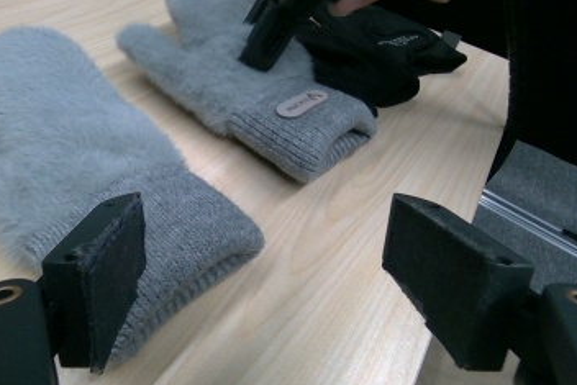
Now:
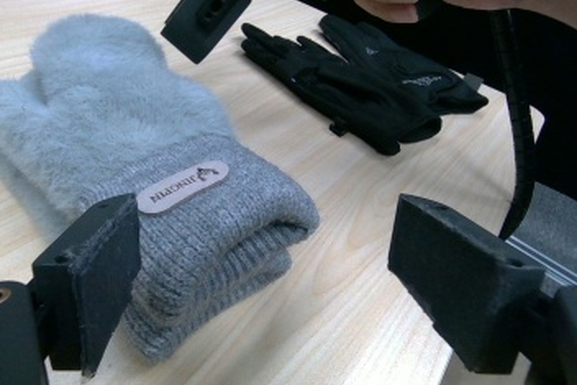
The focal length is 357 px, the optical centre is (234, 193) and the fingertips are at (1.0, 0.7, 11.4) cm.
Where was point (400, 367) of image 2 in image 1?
[384, 342]
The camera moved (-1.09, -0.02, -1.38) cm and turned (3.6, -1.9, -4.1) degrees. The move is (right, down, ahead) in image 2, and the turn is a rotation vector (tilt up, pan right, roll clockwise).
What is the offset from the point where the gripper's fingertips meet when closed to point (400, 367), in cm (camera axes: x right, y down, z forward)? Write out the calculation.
Same point in image 1: (384, 342)
Lens distortion: small, but the shift is too small to rely on once the turn is undone
Depth by eye ≈ 16.6 cm
Right of the camera = (x - centre x) · depth / focal length = (400 - 234) · 16.6 / 357 = 7.7 cm
Down from the camera = (y - centre y) · depth / focal length = (367 - 193) · 16.6 / 357 = 8.1 cm
Offset = (right, down, depth) - fingertips = (7.7, 8.1, 16.6) - (1.0, 0.7, 11.4) = (6.7, 7.4, 5.2) cm
Is that point where the fingertips would close? no
